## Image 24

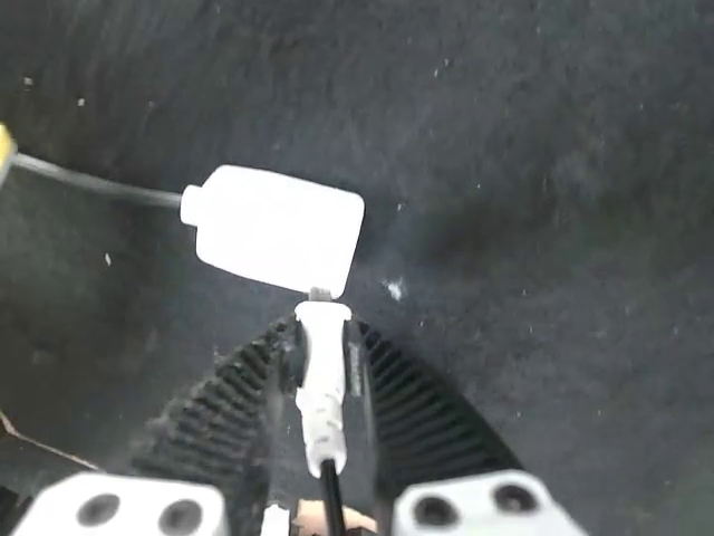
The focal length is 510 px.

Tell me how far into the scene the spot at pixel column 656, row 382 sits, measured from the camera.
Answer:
Approx. 20.4 centimetres.
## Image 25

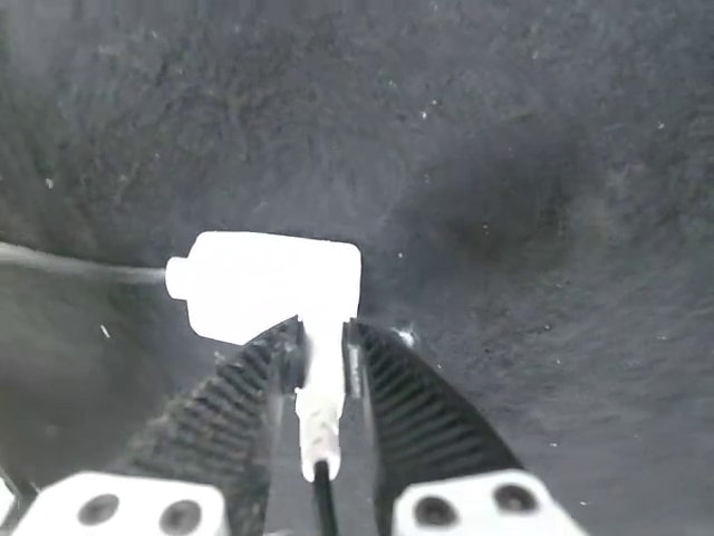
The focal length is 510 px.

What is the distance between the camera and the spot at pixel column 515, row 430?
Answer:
Approx. 19.7 centimetres.
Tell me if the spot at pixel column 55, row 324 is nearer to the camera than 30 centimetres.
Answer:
Yes.
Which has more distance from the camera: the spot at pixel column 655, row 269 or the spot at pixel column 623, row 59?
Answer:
The spot at pixel column 655, row 269.
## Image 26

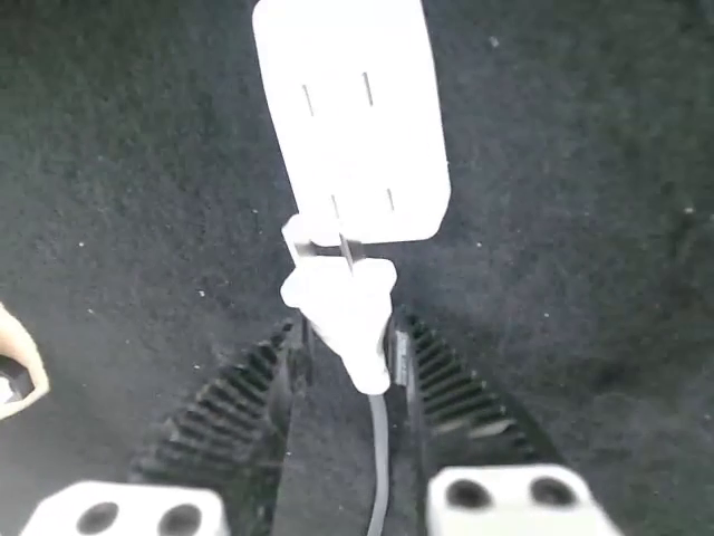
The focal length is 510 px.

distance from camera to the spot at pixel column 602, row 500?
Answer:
Approx. 15.5 centimetres.
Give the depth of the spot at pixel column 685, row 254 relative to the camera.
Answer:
Approx. 10.9 centimetres.
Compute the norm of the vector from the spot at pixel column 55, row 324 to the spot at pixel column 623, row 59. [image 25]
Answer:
Approx. 18.8 centimetres.
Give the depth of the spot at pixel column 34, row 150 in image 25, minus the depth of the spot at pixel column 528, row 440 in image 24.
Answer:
-8.8 centimetres.
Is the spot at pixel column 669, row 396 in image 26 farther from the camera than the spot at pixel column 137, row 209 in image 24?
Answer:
No.
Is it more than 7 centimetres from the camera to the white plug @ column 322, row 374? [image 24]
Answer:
Yes.
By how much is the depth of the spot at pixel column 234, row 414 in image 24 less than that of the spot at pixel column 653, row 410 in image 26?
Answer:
3.9 centimetres.
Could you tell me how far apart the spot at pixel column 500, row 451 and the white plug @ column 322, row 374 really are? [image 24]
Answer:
Approx. 5.0 centimetres.
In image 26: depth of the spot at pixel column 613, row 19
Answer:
Approx. 9.1 centimetres.
